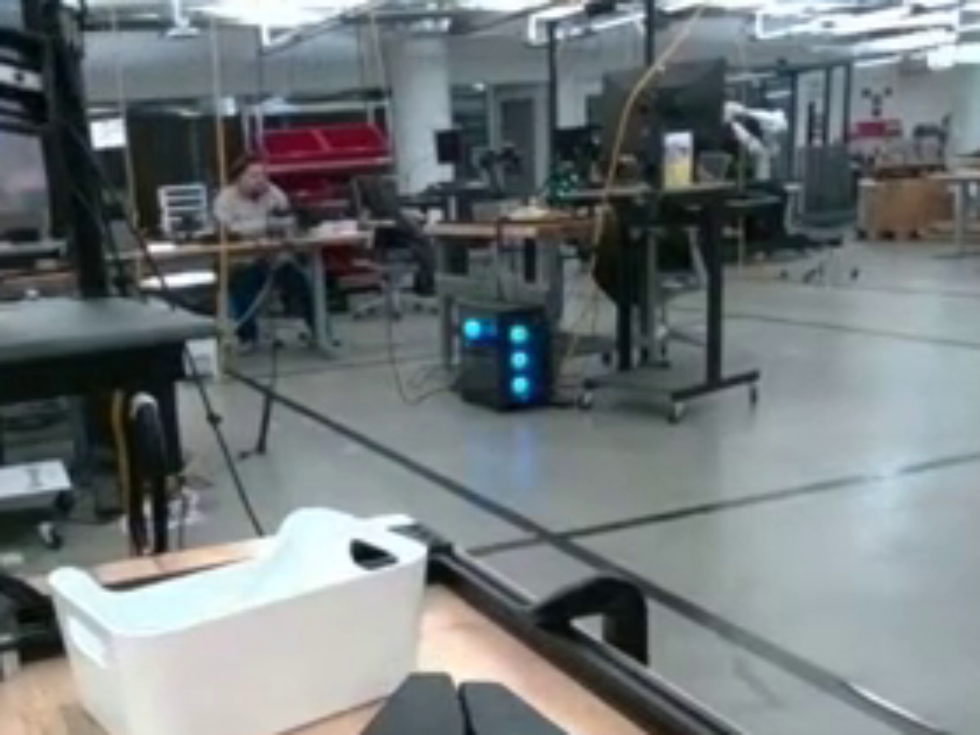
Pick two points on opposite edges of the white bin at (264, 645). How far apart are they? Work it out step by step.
Physical span ≈ 20.4 cm
Edges: (73, 679), (420, 593)
Apparent span = √((420 - 73)² + (679 - 593)²) = 357 px
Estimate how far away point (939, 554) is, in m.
3.188
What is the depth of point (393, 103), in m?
5.547
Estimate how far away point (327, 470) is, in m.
4.398
